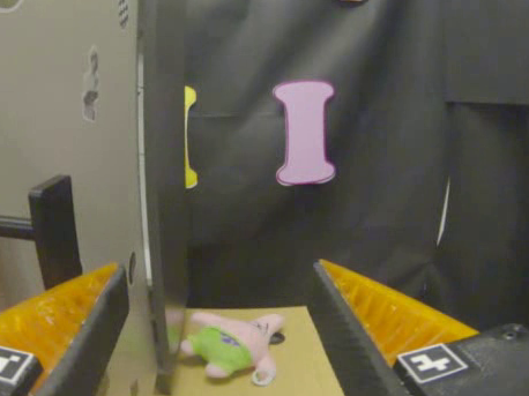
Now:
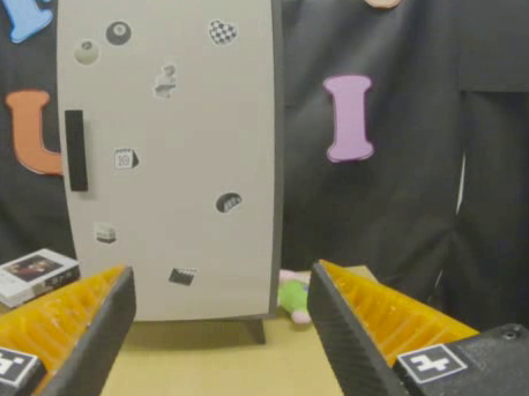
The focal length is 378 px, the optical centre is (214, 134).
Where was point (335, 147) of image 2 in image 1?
[287, 167]
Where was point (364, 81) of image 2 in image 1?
[325, 88]
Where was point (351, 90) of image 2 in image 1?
[309, 99]
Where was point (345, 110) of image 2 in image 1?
[301, 123]
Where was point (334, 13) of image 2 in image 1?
[291, 7]
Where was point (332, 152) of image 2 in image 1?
[282, 174]
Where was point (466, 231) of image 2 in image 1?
[446, 268]
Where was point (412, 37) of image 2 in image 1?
[388, 37]
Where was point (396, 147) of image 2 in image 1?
[366, 168]
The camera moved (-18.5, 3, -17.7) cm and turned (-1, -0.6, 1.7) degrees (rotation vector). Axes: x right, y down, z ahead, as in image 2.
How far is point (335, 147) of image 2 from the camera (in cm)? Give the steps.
Match in image 1: (287, 167)
Lens distortion: too large to triangulate
Depth by eye ≈ 118.3 cm
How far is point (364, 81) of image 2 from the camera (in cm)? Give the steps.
Match in image 1: (325, 88)
Lens distortion: too large to triangulate
Depth by eye ≈ 115.6 cm
